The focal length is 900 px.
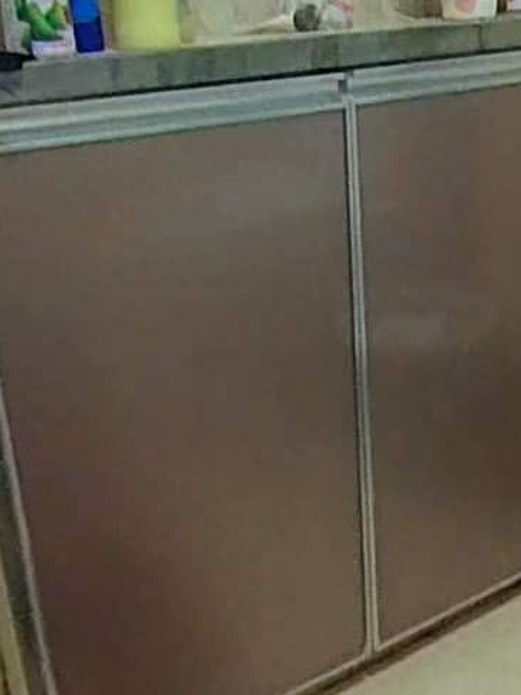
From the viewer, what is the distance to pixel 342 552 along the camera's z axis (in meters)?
1.087

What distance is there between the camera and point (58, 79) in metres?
0.733

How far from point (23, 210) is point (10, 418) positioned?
0.627 feet

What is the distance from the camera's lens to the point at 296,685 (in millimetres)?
1086

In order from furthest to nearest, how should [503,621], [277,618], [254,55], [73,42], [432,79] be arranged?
[503,621] > [277,618] > [432,79] > [254,55] > [73,42]

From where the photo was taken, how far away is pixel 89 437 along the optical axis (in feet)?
2.981

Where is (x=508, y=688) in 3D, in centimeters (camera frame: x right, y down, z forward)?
(30.7, 42.0, 111.5)

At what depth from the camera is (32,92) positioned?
2.385ft

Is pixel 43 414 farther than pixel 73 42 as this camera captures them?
Yes

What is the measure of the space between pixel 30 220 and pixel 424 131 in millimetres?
644

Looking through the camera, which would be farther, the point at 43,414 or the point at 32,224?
the point at 43,414

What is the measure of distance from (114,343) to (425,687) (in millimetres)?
602

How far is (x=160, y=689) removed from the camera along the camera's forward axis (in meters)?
1.032

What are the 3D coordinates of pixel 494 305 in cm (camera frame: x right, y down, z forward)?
(33.6, -6.1, 127.4)

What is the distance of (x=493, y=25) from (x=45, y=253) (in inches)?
20.10

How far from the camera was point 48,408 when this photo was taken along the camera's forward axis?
0.863 m

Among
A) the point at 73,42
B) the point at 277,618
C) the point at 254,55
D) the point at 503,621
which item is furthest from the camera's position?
the point at 503,621

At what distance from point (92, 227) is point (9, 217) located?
83 millimetres

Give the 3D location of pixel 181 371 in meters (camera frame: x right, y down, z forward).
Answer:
(-0.081, 0.024, 0.947)

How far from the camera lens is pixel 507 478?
1.284m

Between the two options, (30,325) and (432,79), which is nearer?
(30,325)

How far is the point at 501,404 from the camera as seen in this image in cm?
129.0

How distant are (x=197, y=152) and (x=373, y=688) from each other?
70.1 centimetres
